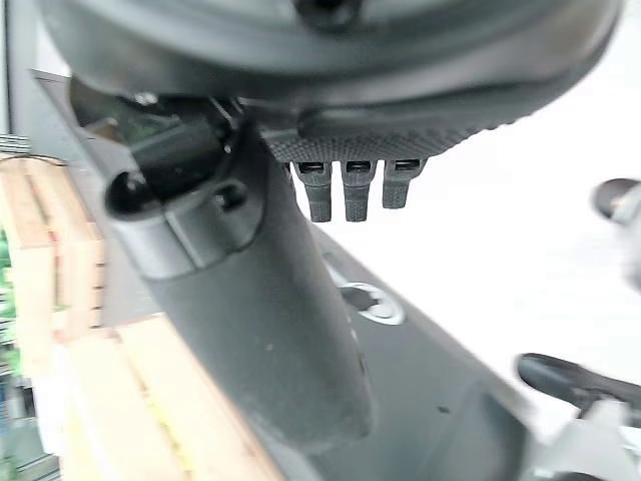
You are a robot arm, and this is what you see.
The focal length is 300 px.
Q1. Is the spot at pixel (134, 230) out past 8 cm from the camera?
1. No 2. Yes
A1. 1

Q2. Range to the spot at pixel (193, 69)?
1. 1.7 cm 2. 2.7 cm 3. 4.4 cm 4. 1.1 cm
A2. 3

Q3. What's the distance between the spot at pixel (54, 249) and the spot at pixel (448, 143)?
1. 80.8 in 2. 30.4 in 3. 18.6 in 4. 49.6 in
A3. 2

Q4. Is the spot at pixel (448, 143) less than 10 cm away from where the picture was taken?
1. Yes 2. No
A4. 1

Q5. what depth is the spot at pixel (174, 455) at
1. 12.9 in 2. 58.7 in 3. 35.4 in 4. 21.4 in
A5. 1

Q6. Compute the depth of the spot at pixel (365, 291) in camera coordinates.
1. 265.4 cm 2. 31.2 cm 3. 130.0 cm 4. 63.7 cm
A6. 4

